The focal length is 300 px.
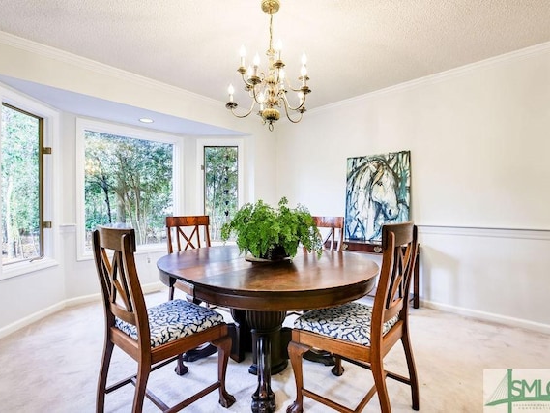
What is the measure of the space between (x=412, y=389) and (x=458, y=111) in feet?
8.80

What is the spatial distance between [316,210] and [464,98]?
7.16ft

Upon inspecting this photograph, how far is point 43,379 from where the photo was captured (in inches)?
78.4

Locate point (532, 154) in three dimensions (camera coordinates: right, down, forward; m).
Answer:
(2.30, -0.47, 2.66)

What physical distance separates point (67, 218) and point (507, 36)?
15.3 feet

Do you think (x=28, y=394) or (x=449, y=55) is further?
(x=449, y=55)

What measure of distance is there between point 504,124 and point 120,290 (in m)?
3.40

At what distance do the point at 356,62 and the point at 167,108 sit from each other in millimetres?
2131

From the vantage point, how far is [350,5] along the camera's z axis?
2082 mm

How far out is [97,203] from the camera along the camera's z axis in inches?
148

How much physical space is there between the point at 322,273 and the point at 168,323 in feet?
2.79

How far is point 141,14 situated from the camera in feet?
7.23

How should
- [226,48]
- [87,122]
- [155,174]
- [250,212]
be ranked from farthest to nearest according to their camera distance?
[155,174] → [87,122] → [226,48] → [250,212]

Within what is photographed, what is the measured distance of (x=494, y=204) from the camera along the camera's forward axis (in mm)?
2864

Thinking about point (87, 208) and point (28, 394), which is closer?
point (28, 394)

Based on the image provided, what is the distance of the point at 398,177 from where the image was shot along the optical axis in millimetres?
3452

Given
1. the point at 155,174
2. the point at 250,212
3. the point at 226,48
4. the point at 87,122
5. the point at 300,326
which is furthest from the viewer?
the point at 155,174

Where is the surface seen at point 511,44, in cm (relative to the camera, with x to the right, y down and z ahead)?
(206, -140, 259)

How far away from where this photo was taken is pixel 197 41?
254 cm

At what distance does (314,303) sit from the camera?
1.38 meters

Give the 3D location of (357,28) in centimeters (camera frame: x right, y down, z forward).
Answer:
(64, -139, 234)

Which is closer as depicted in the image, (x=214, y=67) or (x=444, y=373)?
(x=444, y=373)

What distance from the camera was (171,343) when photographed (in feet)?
4.83
